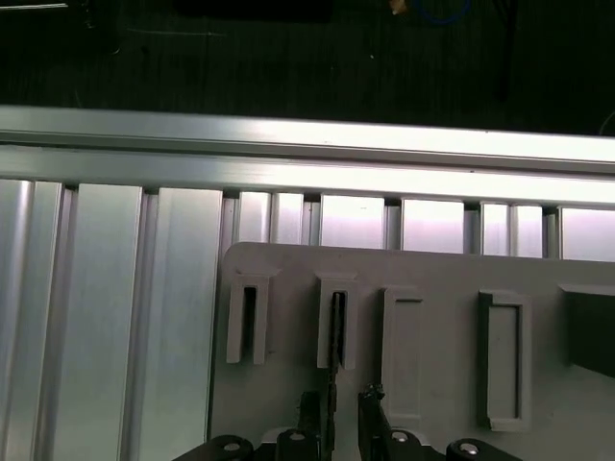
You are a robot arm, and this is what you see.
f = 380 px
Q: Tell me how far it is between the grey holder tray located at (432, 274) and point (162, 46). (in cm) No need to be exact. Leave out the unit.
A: 108
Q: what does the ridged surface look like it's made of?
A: it looks like shiny metal, probably aluminium.
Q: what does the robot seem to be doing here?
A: lining up a thin part with a slot
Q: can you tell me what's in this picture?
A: a dark gripper reaches over a grey board with several raised rectangular slots, which sits on a ridged silvery surface with a dark area behind it.
